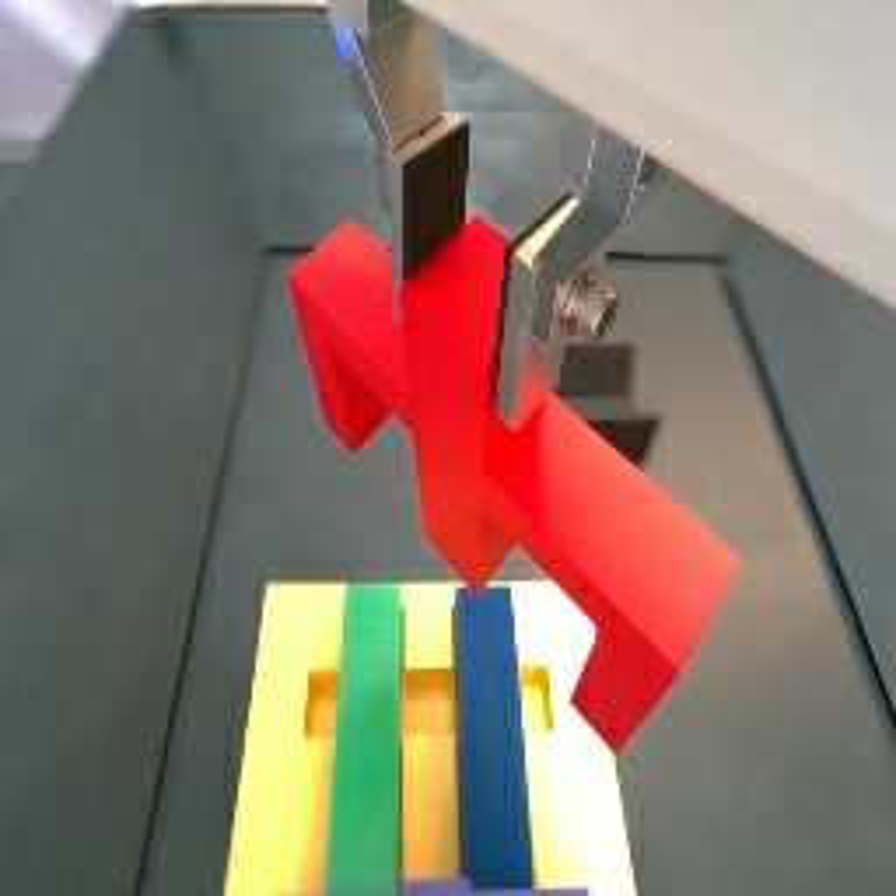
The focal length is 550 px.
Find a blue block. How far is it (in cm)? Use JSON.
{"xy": [495, 838], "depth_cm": 29.2}
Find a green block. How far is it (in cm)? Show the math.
Pixel: (365, 820)
Endpoints: (337, 740), (400, 740)
Size in pixels = 400 - 337 = 63 px
Physical size ≈ 3.6 cm
Distance = focal length * physical size / size in pixels = 550 * 3.6 / 63 = 31.4 cm
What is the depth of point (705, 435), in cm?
53.1
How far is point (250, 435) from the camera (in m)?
0.522
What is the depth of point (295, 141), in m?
0.630
